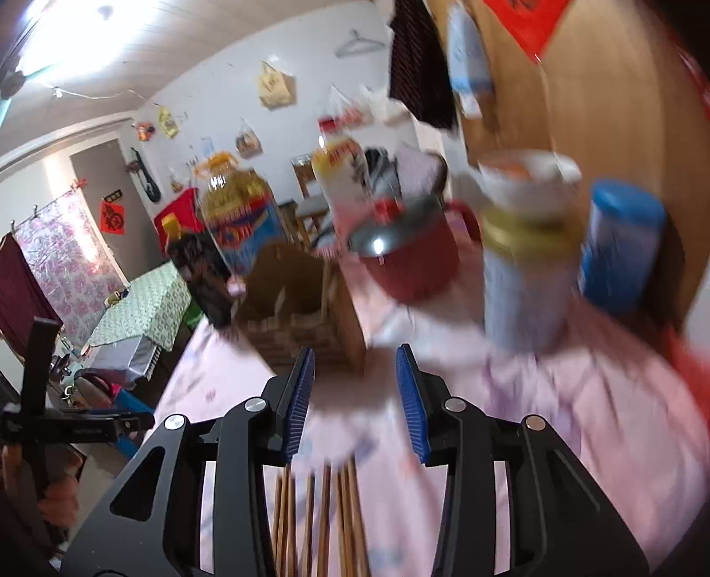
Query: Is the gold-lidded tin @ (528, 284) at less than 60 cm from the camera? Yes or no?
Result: Yes.
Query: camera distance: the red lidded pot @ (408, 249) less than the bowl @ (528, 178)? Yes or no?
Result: No.
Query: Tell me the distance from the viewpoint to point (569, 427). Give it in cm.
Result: 19.7 cm.
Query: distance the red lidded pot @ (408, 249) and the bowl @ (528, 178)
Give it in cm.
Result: 19.9 cm.
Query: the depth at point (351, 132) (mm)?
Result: 2178 mm.
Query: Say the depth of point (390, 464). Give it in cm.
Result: 25.2 cm.
